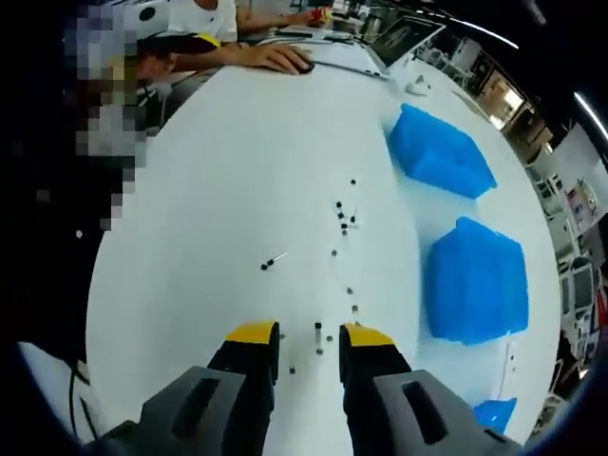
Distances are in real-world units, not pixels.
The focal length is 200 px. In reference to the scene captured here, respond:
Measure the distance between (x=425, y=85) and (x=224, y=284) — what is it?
25.42 inches

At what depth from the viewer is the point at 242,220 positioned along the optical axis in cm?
17.7

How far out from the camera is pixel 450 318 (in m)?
0.133

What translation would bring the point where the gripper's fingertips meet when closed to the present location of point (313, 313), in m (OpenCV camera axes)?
(-0.006, 0.012, 0.024)

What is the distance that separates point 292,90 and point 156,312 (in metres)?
0.370

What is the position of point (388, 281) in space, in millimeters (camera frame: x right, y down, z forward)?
(74, 48, 171)

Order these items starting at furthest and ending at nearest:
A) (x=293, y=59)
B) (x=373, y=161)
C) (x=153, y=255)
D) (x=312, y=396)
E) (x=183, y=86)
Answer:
1. (x=183, y=86)
2. (x=293, y=59)
3. (x=373, y=161)
4. (x=153, y=255)
5. (x=312, y=396)

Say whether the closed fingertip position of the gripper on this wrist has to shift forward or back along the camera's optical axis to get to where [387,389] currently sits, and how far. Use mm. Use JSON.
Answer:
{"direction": "back", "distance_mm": 82}

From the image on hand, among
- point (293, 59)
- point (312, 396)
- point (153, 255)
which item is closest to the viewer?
point (312, 396)

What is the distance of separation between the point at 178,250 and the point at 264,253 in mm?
83

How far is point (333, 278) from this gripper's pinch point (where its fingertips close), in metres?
0.042

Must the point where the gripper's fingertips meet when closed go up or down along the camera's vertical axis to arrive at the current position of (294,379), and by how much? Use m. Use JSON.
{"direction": "down", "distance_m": 0.063}

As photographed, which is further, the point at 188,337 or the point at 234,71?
the point at 234,71

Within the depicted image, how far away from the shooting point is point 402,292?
168 mm

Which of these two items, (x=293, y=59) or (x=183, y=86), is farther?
(x=183, y=86)

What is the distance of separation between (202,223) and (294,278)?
0.326ft

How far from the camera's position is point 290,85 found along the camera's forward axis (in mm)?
301

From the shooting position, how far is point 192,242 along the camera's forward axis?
16.1 centimetres

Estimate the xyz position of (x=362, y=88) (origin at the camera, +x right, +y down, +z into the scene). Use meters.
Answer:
(0.115, -0.298, 0.339)

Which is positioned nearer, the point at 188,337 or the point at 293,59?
the point at 188,337

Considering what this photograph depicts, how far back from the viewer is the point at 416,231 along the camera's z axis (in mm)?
200

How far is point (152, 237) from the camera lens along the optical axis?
0.512 ft

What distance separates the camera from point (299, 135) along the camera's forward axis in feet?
0.776

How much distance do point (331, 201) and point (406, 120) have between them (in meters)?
0.173

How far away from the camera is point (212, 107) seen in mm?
248

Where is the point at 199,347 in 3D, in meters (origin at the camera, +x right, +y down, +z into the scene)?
(-0.088, 0.096, 0.125)
